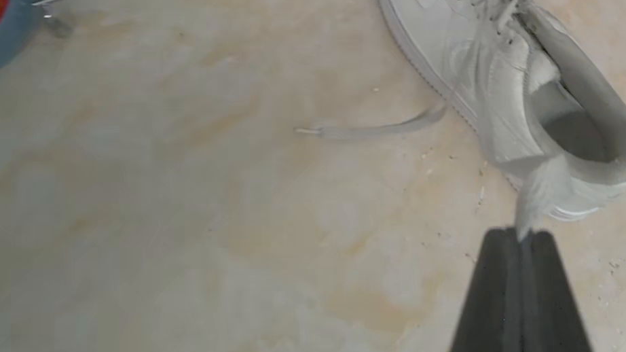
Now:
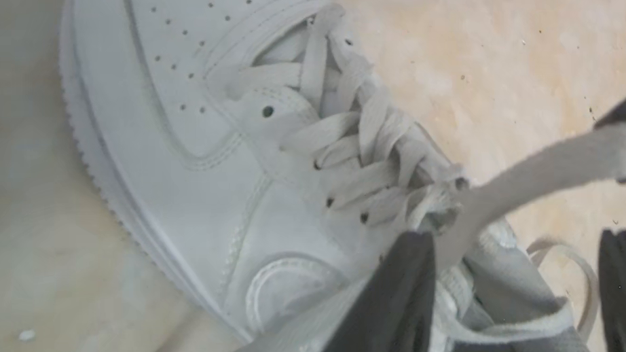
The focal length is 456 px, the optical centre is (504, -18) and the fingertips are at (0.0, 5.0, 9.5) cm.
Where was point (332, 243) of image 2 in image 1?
[478, 33]
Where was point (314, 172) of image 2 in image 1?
[471, 6]
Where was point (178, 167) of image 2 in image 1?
[421, 14]
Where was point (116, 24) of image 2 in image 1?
out of view
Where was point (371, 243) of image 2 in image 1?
[493, 28]
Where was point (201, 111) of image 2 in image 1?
out of view
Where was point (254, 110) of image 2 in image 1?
out of view
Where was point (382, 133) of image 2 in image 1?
out of view
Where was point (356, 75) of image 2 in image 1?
out of view
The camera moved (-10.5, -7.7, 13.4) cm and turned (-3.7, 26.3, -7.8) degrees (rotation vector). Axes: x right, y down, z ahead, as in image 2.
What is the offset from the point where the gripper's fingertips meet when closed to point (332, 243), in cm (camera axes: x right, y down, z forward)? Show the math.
In image 1: (478, 33)
Lens distortion: small
Corrected for the turn = (478, 33) rotated by (3.7, -26.3, 7.8) degrees = (241, -12)
Shift in y = -12 - 243 = -255 px
Pixels from centre = -12 - (-18) = 6 px
Depth = (focal length * move down - pixels from centre * move ahead) / shift = (456 * (-7.7) - 6 * 13.4) / (-255) = (-3511.2 - 80.4) / (-255) = -3591.6 / (-255) = 14.1 cm
Right of the camera: about -5.4 cm
Down from the camera: about 7.5 cm
Offset = (right, down, depth) - fingertips = (-5.4, 7.5, 14.1) - (0.0, 5.0, 9.5) = (-5.4, 2.5, 4.6) cm
Between the fingers? no
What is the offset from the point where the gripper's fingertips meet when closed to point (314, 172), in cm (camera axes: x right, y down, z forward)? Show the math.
In image 1: (471, 6)
Lens distortion: small
Corrected for the turn = (471, 6) rotated by (3.7, -26.3, 7.8) degrees = (235, -44)
Shift in y = -44 - 172 = -216 px
Pixels from centre = -44 - (-18) = -26 px
Depth = (focal length * move down - pixels from centre * move ahead) / shift = (456 * (-7.7) - (-26) * 13.4) / (-216) = (-3511.2 - (-348.4)) / (-216) = -3162.8 / (-216) = 14.6 cm
Right of the camera: about -6.1 cm
Down from the camera: about 5.7 cm
Offset = (right, down, depth) - fingertips = (-6.1, 5.7, 14.6) - (0.0, 5.0, 9.5) = (-6.1, 0.7, 5.1) cm
Between the fingers? no
